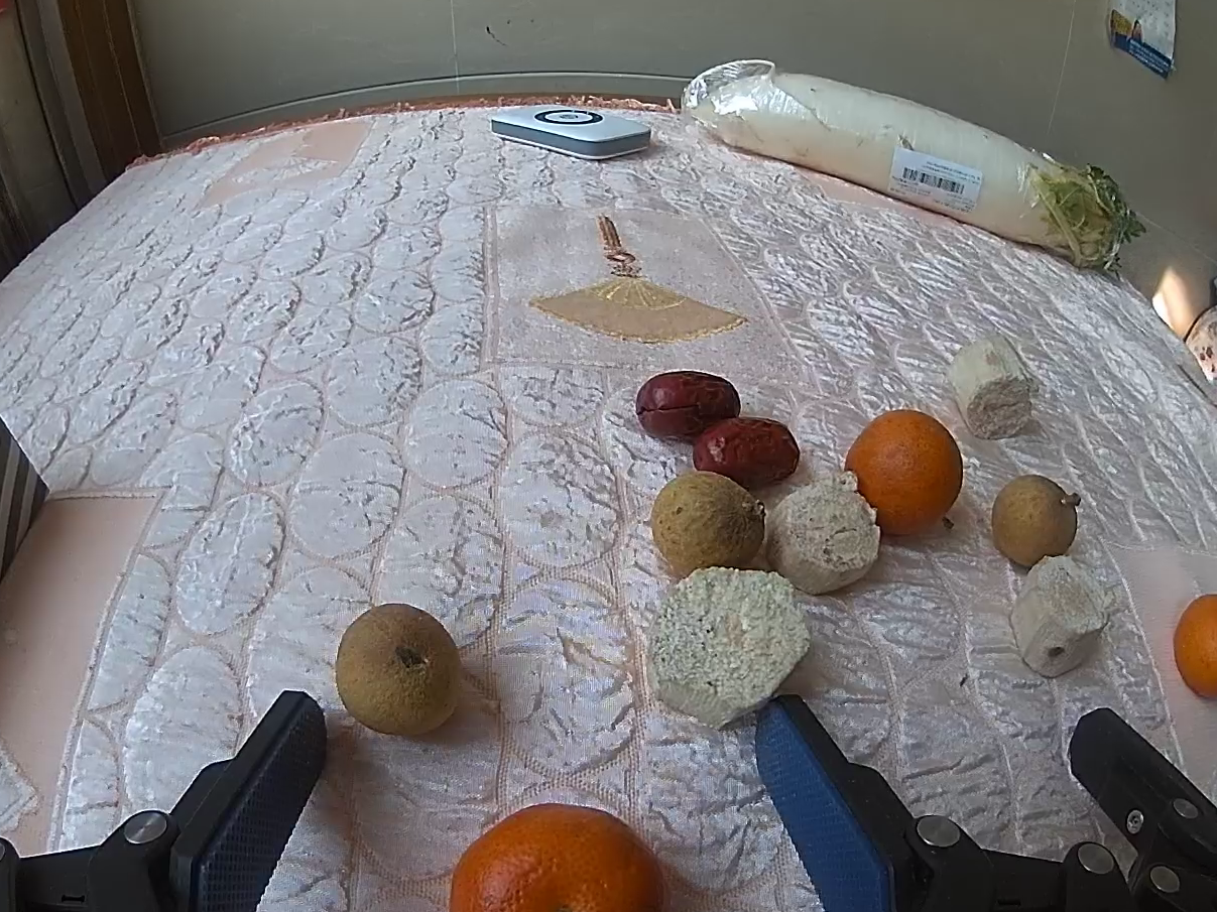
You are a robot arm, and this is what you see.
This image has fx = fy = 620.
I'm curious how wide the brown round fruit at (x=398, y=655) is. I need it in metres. About 0.023 meters.
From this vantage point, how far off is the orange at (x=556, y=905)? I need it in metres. The orange at (x=556, y=905) sits about 0.077 meters away.
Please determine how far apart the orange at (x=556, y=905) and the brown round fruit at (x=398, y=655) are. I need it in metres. Looks like 0.050 meters.
